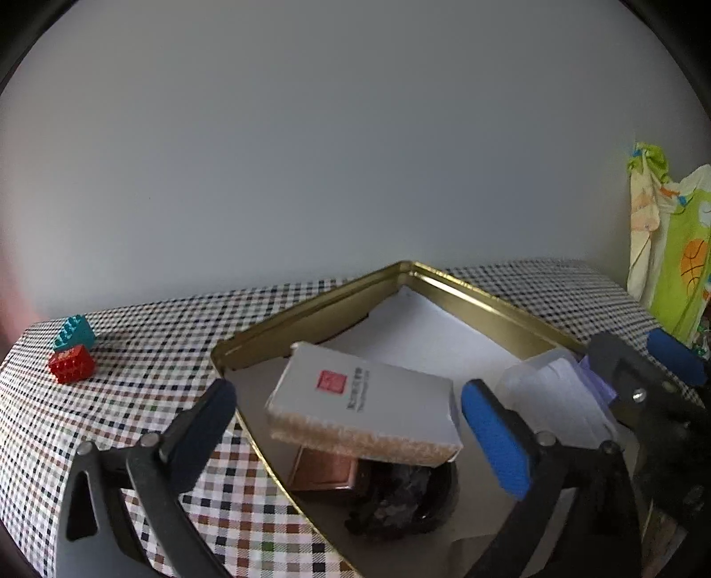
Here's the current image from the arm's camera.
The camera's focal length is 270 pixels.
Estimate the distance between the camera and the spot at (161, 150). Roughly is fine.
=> It's about 0.27 m away.
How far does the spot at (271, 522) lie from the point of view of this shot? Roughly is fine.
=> Estimated at 0.13 m.
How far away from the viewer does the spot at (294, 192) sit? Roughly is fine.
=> I'd estimate 0.33 m.
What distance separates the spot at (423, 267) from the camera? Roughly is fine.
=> Roughly 0.29 m from the viewpoint.
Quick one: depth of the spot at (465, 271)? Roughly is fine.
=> Depth: 0.41 m.
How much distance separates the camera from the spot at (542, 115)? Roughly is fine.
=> Depth: 0.29 m.
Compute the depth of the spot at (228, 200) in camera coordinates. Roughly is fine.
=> 0.32 m or so.
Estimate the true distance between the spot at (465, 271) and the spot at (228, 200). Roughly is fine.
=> It's about 0.36 m.
